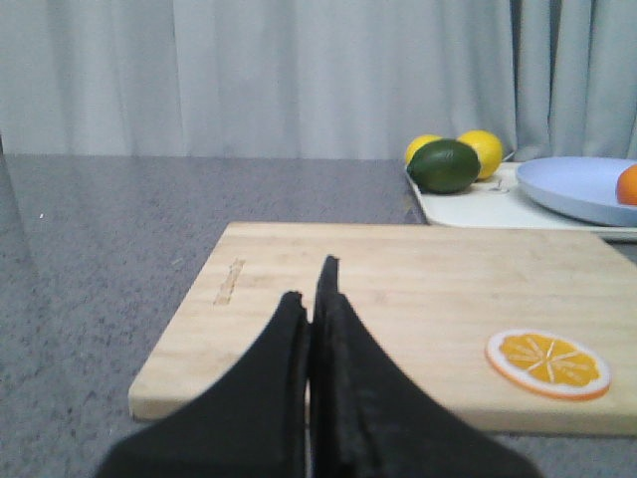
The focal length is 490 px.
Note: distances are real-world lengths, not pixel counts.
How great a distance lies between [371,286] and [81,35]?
0.62m

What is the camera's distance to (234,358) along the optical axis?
0.855ft

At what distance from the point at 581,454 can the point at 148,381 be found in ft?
0.67

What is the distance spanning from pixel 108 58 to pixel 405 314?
633mm

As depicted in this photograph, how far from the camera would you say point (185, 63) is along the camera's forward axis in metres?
0.73

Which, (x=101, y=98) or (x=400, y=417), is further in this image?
(x=101, y=98)

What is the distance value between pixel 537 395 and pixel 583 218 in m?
0.31

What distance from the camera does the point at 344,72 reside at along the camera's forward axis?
29.20 inches

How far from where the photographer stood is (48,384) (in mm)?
264

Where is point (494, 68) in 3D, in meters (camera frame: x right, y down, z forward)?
(0.260, -0.221, 0.731)

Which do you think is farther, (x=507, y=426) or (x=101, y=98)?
(x=101, y=98)

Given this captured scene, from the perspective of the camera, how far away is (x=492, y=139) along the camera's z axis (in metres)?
0.64

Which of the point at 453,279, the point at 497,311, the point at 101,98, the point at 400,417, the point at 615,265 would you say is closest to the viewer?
the point at 400,417

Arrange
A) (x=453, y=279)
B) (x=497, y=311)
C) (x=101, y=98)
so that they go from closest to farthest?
(x=497, y=311) < (x=453, y=279) < (x=101, y=98)

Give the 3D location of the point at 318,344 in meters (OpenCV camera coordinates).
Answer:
(0.000, 0.029, 0.111)

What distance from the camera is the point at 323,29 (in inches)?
28.34

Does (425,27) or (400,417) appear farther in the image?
(425,27)

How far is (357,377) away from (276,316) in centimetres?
3.4

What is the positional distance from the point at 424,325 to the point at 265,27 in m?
0.56

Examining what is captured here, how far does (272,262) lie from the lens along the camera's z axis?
376 mm

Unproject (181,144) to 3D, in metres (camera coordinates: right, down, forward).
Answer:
(-0.218, -0.114, 0.777)

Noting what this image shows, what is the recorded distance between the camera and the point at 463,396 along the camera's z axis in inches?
9.26

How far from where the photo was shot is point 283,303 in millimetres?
116
